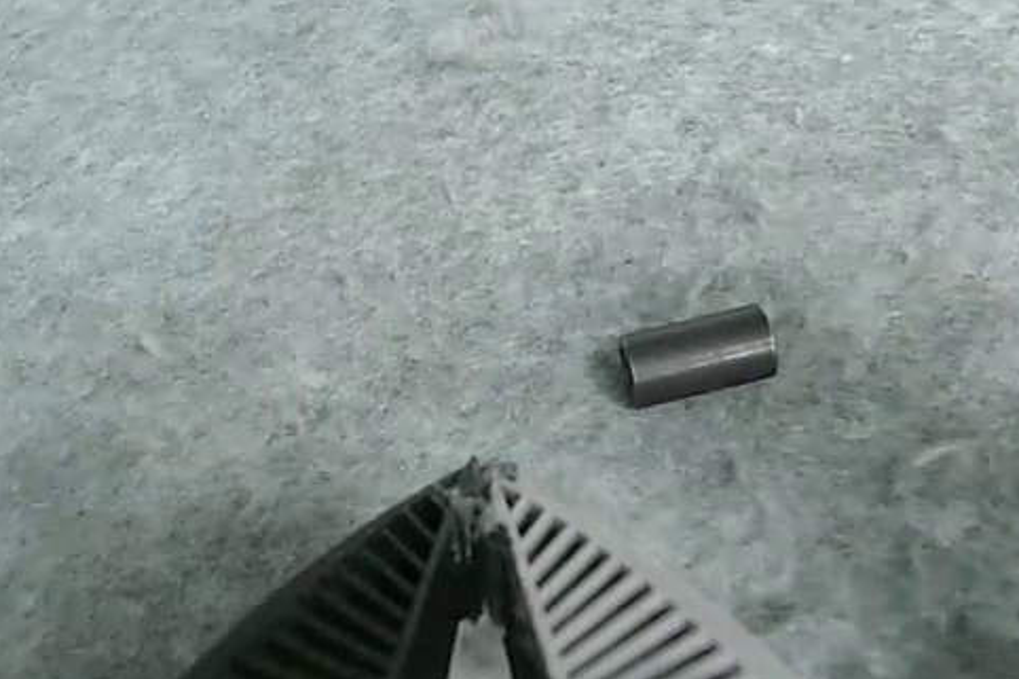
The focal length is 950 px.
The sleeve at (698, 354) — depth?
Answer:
22 cm.
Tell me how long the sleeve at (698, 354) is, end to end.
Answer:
3 cm.
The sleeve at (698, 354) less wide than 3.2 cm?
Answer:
Yes.
